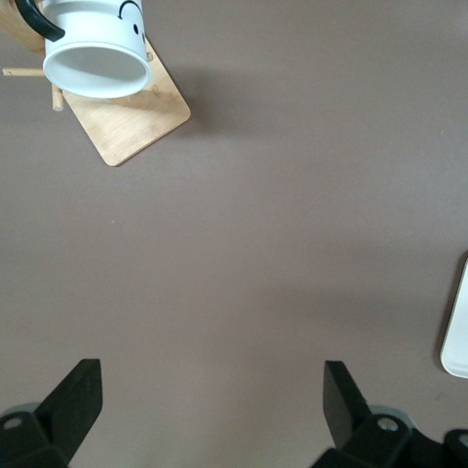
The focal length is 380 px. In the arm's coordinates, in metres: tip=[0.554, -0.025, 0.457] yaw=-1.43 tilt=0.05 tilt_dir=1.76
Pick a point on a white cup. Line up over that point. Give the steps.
White cup: at (95, 44)
Spot straight below the gripper: (244, 250)
Error right in the image ≈ -0.108 m
Error up in the image ≈ 0.209 m
Image right, in the arm's axes = (cos(yaw), sin(yaw)) = (cos(-1.43), sin(-1.43)) = (0.140, -0.990)
Image up, in the arm's axes = (-sin(yaw), cos(yaw)) = (0.990, 0.140)
Move = error right × image right + error up × image up = -0.108 × (0.140, -0.990) + 0.209 × (0.990, 0.140) = (0.192, 0.136) m
Goal = tip + move = (0.554, -0.025) + (0.192, 0.136) = (0.746, 0.111) m
Length of the move = √(0.192² + 0.136²) = 0.235 m
Lined up already (within 0.02 m)? 0.235 ≥ 0.02, so no
